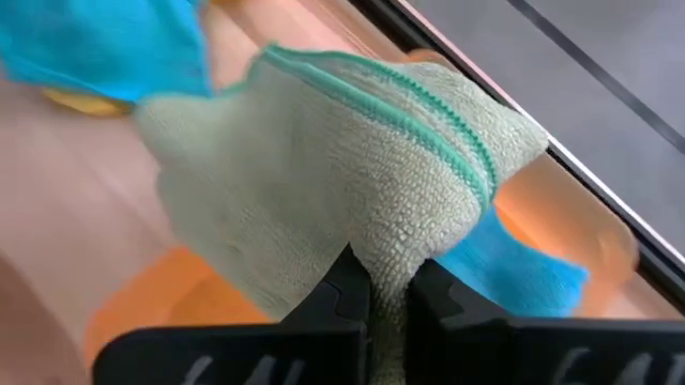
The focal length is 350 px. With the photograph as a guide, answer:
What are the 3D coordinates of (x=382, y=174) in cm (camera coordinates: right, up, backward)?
(0.9, 0.5, -8.7)

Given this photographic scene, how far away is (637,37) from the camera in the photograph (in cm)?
113.7

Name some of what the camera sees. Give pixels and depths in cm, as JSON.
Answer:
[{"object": "green towel", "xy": [391, 257], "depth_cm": 7.8}]

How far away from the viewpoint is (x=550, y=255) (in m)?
0.269

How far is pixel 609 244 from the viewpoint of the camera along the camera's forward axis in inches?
11.00

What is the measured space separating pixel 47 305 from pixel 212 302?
9.8 cm

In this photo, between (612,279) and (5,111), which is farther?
(612,279)

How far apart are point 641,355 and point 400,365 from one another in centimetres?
5.1

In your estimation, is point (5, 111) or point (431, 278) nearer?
point (431, 278)

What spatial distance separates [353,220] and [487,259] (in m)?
0.205

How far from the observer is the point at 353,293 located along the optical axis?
0.069 m

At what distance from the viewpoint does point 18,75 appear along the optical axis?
23.1 cm

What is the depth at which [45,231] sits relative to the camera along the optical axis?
0.223m

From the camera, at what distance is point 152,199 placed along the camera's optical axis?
24.0cm

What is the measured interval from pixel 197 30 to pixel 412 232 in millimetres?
266

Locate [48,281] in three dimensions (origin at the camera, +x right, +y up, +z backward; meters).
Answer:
(-0.187, -0.055, -0.215)

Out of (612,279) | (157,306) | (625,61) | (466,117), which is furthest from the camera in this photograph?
(625,61)

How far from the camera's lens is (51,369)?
202 mm
